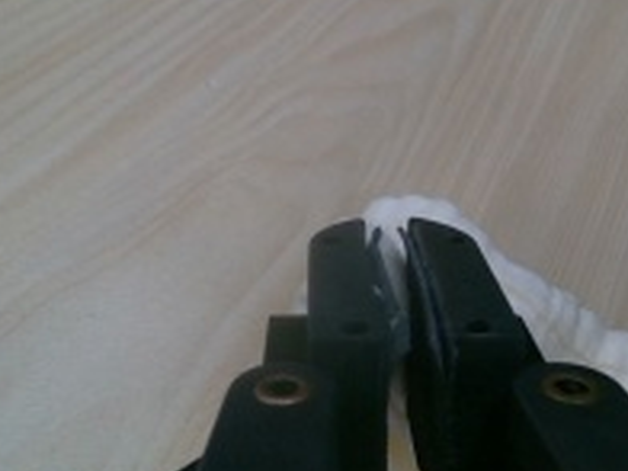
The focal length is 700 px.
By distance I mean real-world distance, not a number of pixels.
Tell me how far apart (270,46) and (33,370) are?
13.0 cm

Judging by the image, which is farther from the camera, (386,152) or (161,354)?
(386,152)

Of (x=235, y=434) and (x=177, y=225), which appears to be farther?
(x=177, y=225)

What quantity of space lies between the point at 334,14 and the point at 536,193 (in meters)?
0.095

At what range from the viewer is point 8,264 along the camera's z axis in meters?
0.162

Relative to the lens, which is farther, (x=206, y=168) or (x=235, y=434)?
(x=206, y=168)

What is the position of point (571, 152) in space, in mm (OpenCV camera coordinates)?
(94, -30, 253)

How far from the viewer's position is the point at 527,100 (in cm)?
26.0

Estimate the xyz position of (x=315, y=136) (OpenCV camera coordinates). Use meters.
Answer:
(0.001, -0.031, 0.215)

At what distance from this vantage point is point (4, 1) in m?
0.203

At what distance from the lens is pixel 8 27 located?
7.82 inches

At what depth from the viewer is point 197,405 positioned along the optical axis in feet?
0.521

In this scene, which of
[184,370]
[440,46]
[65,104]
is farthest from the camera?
[440,46]

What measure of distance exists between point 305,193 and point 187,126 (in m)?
0.039

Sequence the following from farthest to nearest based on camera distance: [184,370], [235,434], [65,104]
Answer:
[65,104] > [184,370] > [235,434]

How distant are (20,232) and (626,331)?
17.7 cm

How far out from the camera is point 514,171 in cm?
23.7

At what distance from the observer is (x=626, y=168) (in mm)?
259

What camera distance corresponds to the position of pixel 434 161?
0.742 feet

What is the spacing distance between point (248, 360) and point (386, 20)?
0.148m

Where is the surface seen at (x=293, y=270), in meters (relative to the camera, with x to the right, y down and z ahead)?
(-0.006, 0.009, 0.187)

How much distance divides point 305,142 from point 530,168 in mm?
83

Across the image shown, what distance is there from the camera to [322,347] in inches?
3.05
